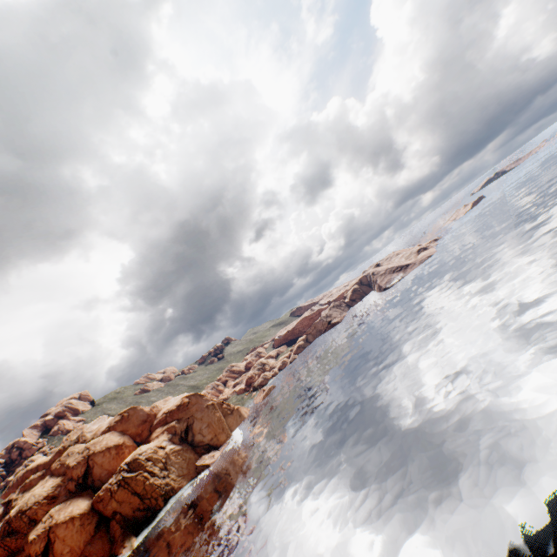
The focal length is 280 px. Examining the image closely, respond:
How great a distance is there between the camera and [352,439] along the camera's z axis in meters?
42.5

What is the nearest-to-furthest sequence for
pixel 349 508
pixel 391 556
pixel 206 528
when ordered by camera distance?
pixel 391 556, pixel 349 508, pixel 206 528

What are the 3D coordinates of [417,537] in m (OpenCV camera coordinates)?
(11.67, 21.78, 23.42)

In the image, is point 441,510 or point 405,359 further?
point 405,359

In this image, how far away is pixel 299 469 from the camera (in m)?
45.2

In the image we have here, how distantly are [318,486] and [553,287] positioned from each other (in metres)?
44.8

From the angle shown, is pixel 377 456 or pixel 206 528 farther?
pixel 206 528

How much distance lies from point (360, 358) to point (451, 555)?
52.1 metres

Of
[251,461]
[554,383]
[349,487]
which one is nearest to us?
[554,383]

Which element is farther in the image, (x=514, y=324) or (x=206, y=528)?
(x=206, y=528)

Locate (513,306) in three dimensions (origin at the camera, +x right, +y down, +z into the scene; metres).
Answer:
(37.32, 4.50, 44.31)

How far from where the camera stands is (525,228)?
7312cm

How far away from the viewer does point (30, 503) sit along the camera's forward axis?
7506 cm

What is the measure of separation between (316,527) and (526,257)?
204ft

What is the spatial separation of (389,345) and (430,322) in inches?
415

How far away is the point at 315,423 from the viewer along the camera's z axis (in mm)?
56406

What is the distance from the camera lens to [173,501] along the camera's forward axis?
73188mm

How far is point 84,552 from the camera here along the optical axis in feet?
219

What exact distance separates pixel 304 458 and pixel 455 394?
88.1 feet

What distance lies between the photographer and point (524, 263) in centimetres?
5534

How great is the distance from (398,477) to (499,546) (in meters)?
11.8

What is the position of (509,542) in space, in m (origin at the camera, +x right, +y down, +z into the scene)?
(15.76, 18.02, 19.00)

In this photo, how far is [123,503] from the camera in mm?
72438
